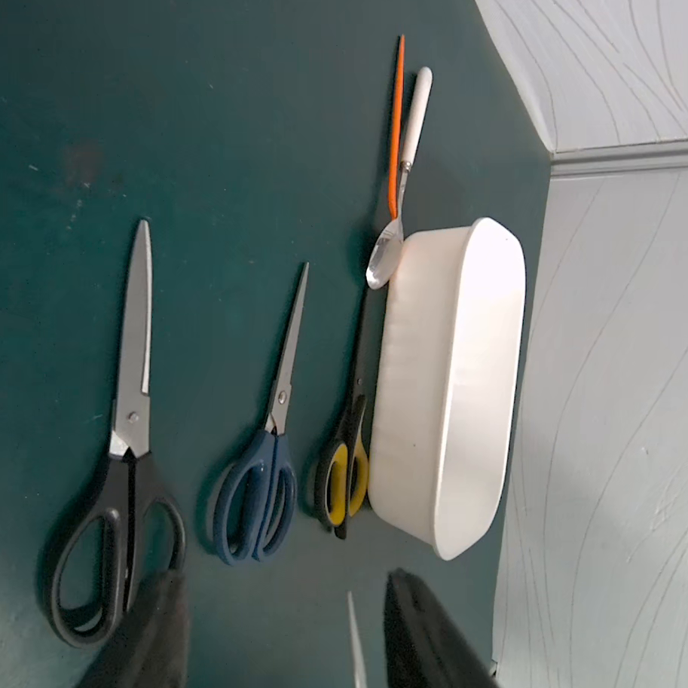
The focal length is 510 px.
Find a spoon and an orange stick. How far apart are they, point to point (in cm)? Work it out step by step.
Spoon: at (384, 258), depth ≈ 37.5 cm
Orange stick: at (399, 38), depth ≈ 38.0 cm
Gap across the image ≈ 15.6 cm
Depth gap = 38.0 - 37.5 = 0.5 cm
Total distance = √(gap across the image² + depth gap²) = √(15.6² + 0.5²) = 15.6 cm
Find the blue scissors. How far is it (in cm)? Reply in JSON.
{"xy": [259, 477], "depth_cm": 28.6}
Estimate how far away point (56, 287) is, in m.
0.196
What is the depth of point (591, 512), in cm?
70.3
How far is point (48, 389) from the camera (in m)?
0.198
